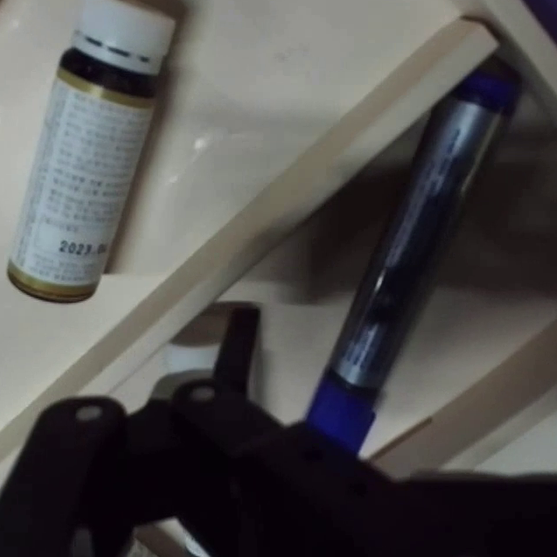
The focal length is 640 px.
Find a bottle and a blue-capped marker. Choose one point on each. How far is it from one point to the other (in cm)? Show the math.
Bottle: pixel (89, 154), depth ≈ 15.4 cm
Blue-capped marker: pixel (409, 241), depth ≈ 17.0 cm
Difference across the image ≈ 8.2 cm
Depth difference = 17.0 - 15.4 = 1.6 cm
Total distance = √(difference across the image² + depth difference²) = √(8.2² + 1.6²) = 8.4 cm
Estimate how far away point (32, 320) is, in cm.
19.3
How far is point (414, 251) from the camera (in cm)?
17.0
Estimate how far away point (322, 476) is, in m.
0.09
